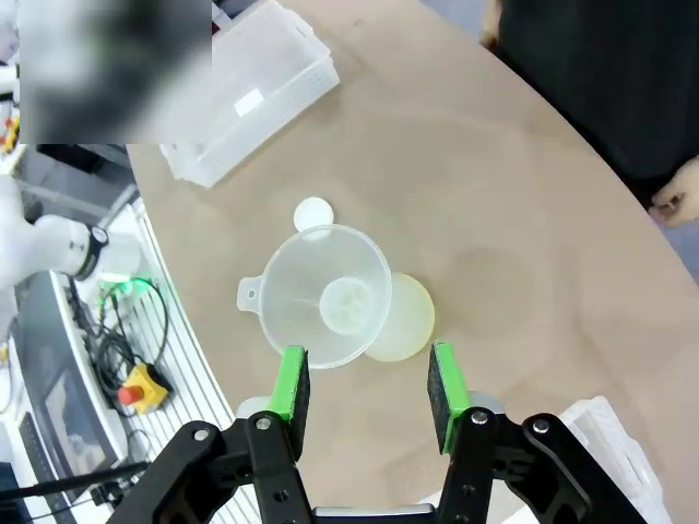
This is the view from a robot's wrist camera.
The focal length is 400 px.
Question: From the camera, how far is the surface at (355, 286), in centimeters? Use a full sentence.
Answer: The surface at (355, 286) appears at a camera distance of 31.2 cm.

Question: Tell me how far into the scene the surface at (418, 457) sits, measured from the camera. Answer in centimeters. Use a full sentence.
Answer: Relative to the camera, the surface at (418, 457) sits at a depth of 42.8 cm.

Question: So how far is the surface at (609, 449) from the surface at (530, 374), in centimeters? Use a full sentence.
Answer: The direct distance between the surface at (609, 449) and the surface at (530, 374) works out to 14.0 cm.

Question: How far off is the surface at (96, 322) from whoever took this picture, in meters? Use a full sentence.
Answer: The surface at (96, 322) sits 0.804 m from the camera.

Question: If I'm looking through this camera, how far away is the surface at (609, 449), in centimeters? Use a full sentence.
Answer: The range from the camera to the surface at (609, 449) is 35.3 cm.

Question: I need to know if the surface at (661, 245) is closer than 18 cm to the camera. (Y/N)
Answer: N

